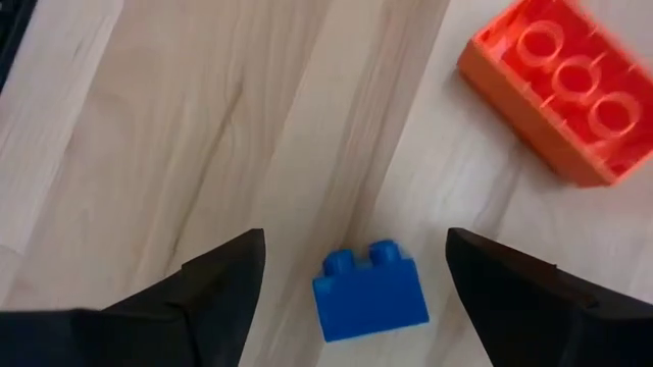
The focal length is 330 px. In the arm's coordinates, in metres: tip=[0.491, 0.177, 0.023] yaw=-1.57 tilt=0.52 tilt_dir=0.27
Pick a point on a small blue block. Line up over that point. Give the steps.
Small blue block: at (369, 292)
Spot straight below the gripper: (364, 240)
Error right in the image: about 0.003 m
Error up in the image: about -0.015 m
Image right, in the arm's axes = (cos(yaw), sin(yaw)) = (cos(-1.57), sin(-1.57)) = (0.001, -1.000)
Image up, in the arm's axes = (-sin(yaw), cos(yaw)) = (1.000, 0.001)
Move = error right * image right + error up * image up = 0.003 * (0.001, -1.000) + (-0.015) * (1.000, 0.001) = (-0.015, -0.003) m
Target = tip + move = (0.491, 0.177) + (-0.015, -0.003) = (0.476, 0.174) m
Length of the move = sqrt((-0.015)^2 + (-0.003)^2) = 0.015 m
Lined up to begin with (within 0.02 m)? 0.015 < 0.02, so yes
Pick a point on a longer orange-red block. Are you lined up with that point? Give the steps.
Longer orange-red block: at (556, 92)
Spot straight below the gripper: (364, 240)
Error right in the image: about 0.063 m
Error up in the image: about 0.047 m
Image right, in the arm's axes = (cos(yaw), sin(yaw)) = (cos(-1.57), sin(-1.57)) = (0.001, -1.000)
Image up, in the arm's axes = (-sin(yaw), cos(yaw)) = (1.000, 0.001)
Move = error right * image right + error up * image up = 0.063 * (0.001, -1.000) + 0.047 * (1.000, 0.001) = (0.047, -0.063) m
Target = tip + move = (0.491, 0.177) + (0.047, -0.063) = (0.538, 0.114) m
Length of the move = sqrt(0.047^2 + (-0.063)^2) = 0.079 m
Lined up (within 0.02 m)? 0.079 >= 0.02, so no
